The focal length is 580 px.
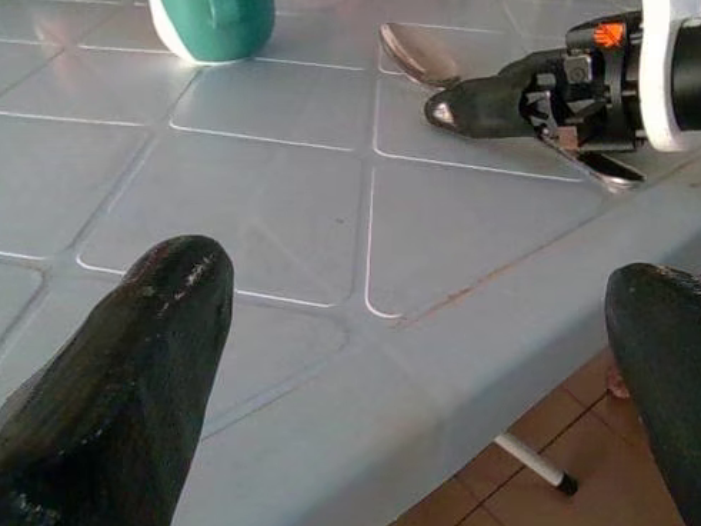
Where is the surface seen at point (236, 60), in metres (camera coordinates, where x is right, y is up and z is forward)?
(-0.071, 0.125, 0.355)

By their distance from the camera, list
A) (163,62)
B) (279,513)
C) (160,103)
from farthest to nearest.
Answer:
(163,62)
(160,103)
(279,513)

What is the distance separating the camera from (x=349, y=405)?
0.540 ft

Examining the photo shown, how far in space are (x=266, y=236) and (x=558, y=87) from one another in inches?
5.63

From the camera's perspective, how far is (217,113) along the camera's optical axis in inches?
11.96

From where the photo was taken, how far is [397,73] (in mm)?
351

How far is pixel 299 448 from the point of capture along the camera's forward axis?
154 mm

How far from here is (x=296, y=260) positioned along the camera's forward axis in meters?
0.212

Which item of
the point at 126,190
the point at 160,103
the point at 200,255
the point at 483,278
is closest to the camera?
the point at 200,255

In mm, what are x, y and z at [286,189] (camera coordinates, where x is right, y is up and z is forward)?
(-27, 32, 247)

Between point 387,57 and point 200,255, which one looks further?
point 387,57

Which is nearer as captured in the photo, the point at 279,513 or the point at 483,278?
the point at 279,513

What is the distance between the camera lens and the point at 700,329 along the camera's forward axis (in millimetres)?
75

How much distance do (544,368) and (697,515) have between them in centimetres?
11.7

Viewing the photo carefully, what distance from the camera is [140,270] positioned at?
8.4 cm

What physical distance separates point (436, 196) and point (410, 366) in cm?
9.4

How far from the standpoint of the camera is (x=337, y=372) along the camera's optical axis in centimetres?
17.3

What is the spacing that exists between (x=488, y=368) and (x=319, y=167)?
0.127 meters

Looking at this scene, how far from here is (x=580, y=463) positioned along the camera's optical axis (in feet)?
2.995

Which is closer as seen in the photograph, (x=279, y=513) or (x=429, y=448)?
(x=279, y=513)

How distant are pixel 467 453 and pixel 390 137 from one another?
0.528 feet

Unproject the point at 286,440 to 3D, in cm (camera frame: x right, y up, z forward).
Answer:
(-1.7, -4.7, 15.6)

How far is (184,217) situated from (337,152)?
0.265ft
